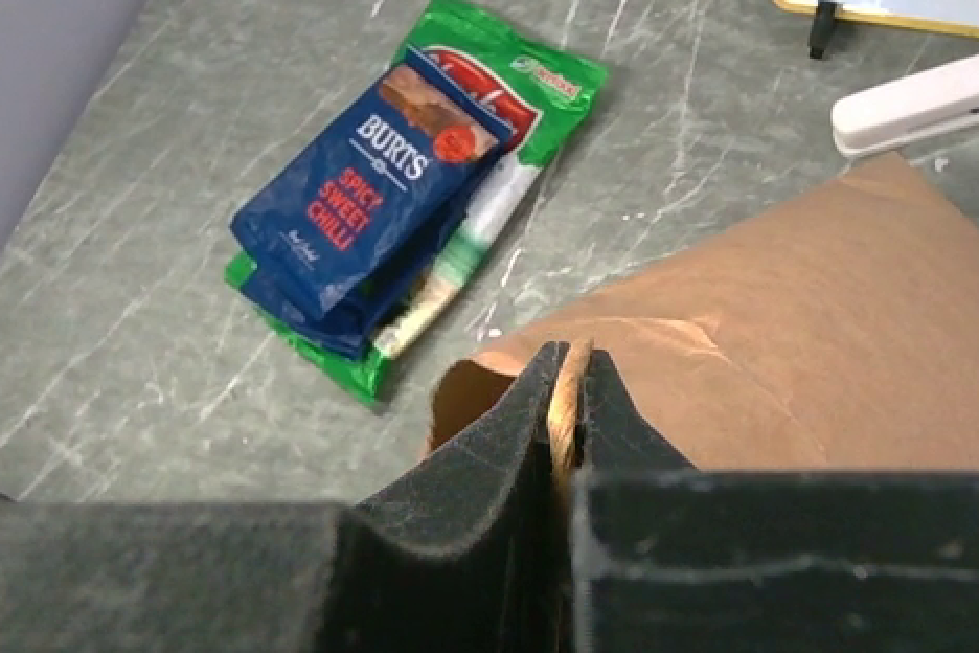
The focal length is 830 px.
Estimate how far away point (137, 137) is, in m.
0.750
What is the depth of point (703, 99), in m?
0.590
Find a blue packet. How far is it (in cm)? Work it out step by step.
Pixel: (348, 204)
Opposite edges: (266, 276), (466, 94)
Size in the image = √((466 − 266)² + (276 − 94)²) = 270 px
True size ≈ 19.3 cm
Distance = focal length × true size / size in the image = 830 × 19.3 / 270 = 59.3 cm
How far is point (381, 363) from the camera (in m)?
0.568
